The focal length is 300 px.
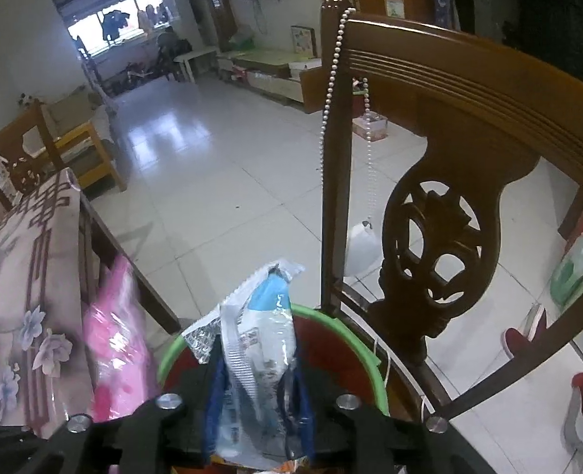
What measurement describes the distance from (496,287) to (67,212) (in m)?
1.443

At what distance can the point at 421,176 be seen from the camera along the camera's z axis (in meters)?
0.318

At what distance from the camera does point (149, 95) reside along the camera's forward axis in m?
3.952

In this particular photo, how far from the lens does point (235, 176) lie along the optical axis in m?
1.783

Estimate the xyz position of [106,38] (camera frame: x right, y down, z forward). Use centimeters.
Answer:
(-288.3, -348.9, 346.9)

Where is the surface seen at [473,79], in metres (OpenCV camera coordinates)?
(0.171, -0.150, 0.211)

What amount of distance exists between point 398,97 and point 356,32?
6.180 ft

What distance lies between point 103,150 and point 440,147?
203.5cm

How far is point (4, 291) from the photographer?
12.20 inches

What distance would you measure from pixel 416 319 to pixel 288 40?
9.726 ft

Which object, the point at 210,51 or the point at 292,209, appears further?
the point at 210,51

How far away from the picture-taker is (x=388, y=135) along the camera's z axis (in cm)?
193.6

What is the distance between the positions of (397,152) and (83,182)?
2.187 meters

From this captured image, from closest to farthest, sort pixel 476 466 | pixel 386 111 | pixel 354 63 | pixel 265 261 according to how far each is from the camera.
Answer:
pixel 476 466
pixel 354 63
pixel 265 261
pixel 386 111

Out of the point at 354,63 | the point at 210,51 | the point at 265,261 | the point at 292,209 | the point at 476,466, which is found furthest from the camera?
the point at 210,51

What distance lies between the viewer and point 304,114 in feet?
7.652

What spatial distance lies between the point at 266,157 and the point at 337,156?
5.071 feet

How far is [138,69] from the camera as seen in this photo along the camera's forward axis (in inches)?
163.17

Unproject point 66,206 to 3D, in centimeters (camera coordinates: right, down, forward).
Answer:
(-42.7, -7.3, 45.7)

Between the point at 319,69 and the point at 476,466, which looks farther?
the point at 319,69

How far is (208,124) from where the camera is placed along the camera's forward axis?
247.1 cm

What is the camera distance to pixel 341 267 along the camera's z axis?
1.817ft

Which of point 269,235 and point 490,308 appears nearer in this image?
point 490,308
